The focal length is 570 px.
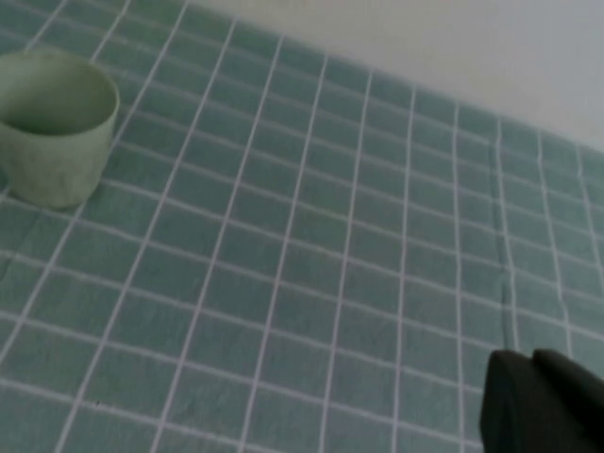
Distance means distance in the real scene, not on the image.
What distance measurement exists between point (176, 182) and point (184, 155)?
0.030m

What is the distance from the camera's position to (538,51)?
577 mm

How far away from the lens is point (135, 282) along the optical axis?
379mm

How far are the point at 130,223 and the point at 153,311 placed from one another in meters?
0.071

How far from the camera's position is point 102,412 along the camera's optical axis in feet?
1.073

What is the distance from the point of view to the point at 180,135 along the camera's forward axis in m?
0.468

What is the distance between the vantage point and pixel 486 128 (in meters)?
0.615

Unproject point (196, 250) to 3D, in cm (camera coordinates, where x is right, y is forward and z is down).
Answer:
(-7.0, 40.9, 1.2)

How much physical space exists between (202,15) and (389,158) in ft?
0.765

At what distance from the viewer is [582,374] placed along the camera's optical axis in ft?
0.329

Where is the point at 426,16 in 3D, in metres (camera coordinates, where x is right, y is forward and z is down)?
(0.128, 0.563, -0.214)

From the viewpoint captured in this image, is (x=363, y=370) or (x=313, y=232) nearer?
(x=363, y=370)

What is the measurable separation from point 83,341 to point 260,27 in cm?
37.8

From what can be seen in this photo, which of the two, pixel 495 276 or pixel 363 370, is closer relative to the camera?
pixel 363 370

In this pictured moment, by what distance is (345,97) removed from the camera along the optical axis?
567 mm

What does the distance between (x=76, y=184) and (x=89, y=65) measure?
0.247 ft

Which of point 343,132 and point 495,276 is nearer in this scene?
point 495,276

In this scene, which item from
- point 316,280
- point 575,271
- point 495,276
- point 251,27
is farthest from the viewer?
point 251,27

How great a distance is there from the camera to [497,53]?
22.99 inches

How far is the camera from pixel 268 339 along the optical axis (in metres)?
0.386

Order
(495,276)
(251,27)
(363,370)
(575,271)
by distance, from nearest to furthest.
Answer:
(363,370), (495,276), (575,271), (251,27)

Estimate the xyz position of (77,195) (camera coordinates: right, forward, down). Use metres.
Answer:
(-0.145, 0.384, -0.026)

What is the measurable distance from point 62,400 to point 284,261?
0.580 feet
